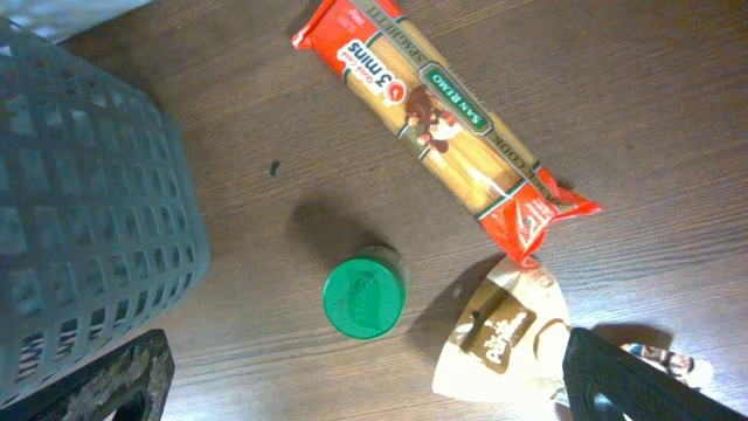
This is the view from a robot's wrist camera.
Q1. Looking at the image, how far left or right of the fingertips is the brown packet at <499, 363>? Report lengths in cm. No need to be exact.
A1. Right by 11 centimeters.

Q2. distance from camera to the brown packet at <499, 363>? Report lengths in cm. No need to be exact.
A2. 33 centimeters.

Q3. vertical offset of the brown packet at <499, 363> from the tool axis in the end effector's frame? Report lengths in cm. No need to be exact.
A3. Down by 19 centimeters.

